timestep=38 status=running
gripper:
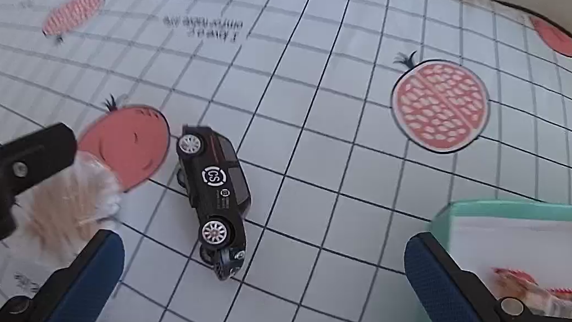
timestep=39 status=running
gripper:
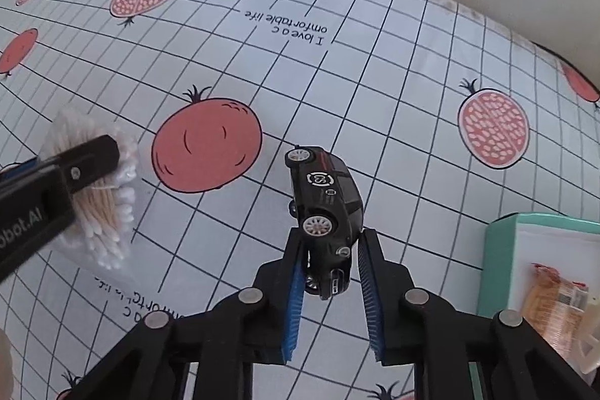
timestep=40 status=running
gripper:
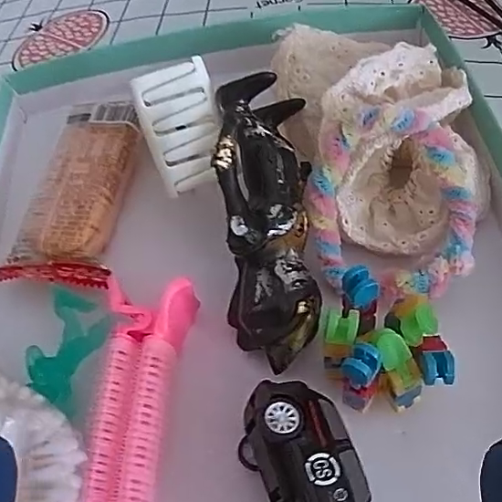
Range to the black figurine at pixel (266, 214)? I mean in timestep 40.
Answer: 192 mm
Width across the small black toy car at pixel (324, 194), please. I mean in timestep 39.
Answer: 26 mm
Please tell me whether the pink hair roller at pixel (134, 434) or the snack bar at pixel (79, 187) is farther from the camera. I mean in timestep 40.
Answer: The snack bar
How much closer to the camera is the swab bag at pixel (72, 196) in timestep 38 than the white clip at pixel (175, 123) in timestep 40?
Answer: 60 mm
